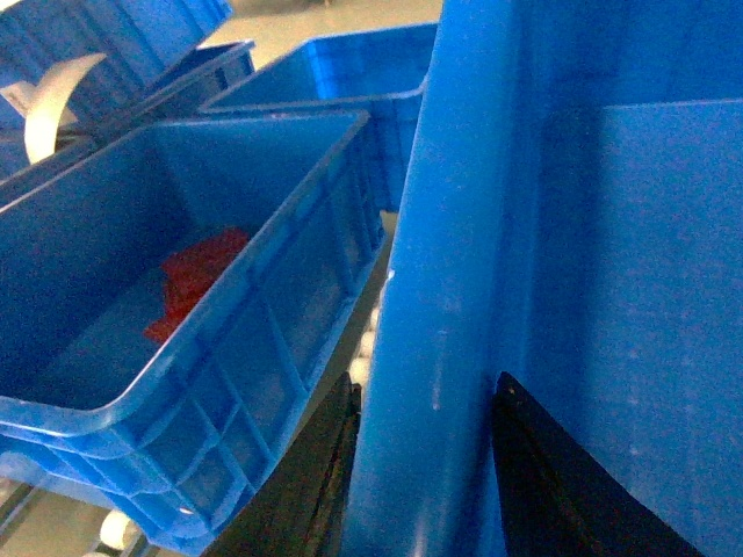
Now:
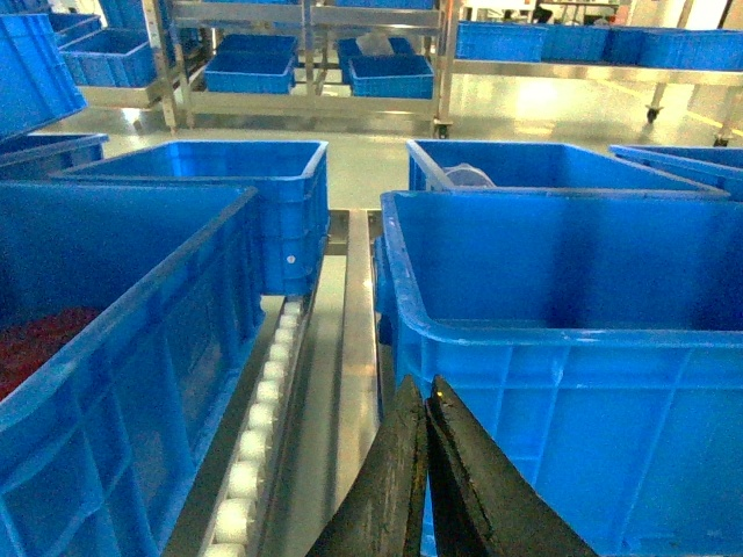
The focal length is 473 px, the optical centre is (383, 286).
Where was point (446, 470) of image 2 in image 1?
on the gripper
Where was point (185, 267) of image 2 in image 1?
[283, 229]
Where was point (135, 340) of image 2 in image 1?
[235, 311]
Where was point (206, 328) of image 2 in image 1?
[315, 273]
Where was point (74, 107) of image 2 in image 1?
[221, 17]
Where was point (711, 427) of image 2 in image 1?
out of view
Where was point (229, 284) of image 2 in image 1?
[340, 223]
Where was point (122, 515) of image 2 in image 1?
[240, 443]
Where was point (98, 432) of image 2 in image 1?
[208, 391]
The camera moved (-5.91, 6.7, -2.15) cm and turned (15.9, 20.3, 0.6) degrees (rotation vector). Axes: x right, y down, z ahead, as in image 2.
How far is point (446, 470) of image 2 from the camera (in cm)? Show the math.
In image 1: it moves with the camera, so can't triangulate
Depth ~ 7.8 cm
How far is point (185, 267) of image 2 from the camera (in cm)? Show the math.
In image 1: (283, 229)
Lens distortion: small
With the camera's turn undone = (283, 229) rotated by (-15.9, -20.3, -0.6) degrees = (82, 366)
Disparity in x = 82 - 185 = -103 px
Pixels from centre = 82 - 383 = -301 px
Depth = (focal length * move right - pixels from centre * move ahead) / disparity = (473 * (-5.91) - (-301) * (-2.15)) / (-103) = (-2795.43 - 647.15) / (-103) = -3442.58 / (-103) = 33.4 cm
